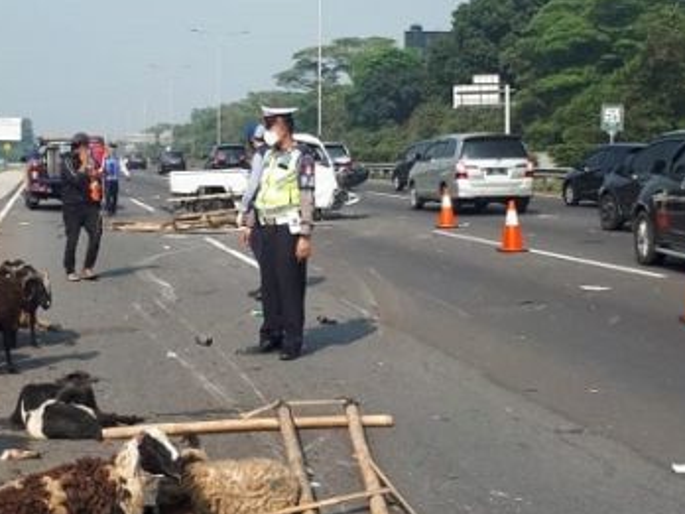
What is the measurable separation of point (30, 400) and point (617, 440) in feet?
11.1

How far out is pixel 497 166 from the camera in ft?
96.3

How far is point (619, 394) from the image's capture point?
896 cm

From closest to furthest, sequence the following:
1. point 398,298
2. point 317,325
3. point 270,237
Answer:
point 270,237 < point 317,325 < point 398,298

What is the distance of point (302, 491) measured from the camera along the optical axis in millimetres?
6011

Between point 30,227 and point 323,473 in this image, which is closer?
point 323,473

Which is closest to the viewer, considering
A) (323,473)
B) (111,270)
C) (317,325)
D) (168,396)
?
(323,473)

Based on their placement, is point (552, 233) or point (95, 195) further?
point (552, 233)

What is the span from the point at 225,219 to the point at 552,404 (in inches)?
689

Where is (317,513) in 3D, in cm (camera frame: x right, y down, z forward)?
(-11, 113, 587)

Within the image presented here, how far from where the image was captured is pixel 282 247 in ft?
33.9

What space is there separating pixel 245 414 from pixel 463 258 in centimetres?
1109

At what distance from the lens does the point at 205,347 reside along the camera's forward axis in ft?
36.0

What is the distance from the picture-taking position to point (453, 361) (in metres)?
10.3

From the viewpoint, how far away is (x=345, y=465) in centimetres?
688

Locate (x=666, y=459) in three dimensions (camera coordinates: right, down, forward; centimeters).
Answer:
(170, 107, 715)

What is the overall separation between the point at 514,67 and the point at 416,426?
7353cm

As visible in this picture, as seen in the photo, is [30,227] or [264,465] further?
[30,227]

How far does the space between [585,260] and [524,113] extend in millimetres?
57379

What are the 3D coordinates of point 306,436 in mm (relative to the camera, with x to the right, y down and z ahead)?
(-206, 1015, 7553)

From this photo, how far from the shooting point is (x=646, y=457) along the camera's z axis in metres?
7.20

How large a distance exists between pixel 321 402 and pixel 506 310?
219 inches

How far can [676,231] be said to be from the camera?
1640cm
